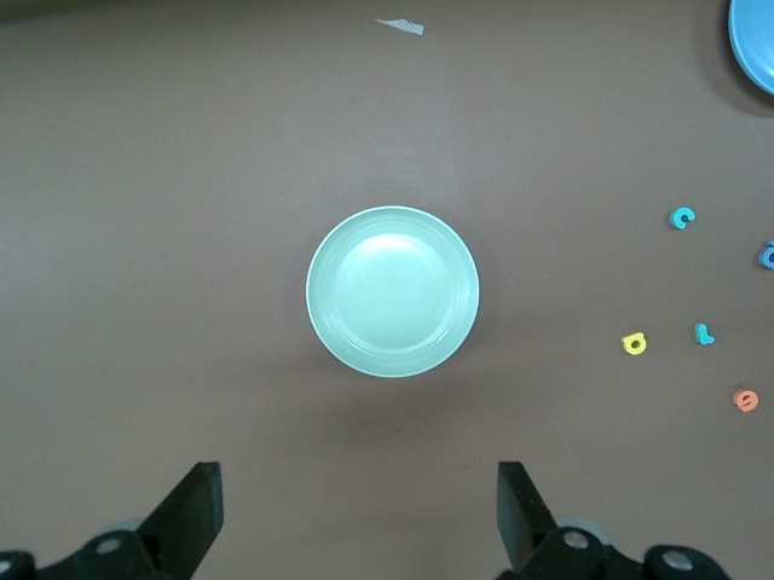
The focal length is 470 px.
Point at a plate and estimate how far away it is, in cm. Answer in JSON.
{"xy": [393, 277], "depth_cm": 55.0}
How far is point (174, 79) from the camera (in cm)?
53.4
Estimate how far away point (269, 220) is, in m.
0.551
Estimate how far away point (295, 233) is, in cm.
55.2
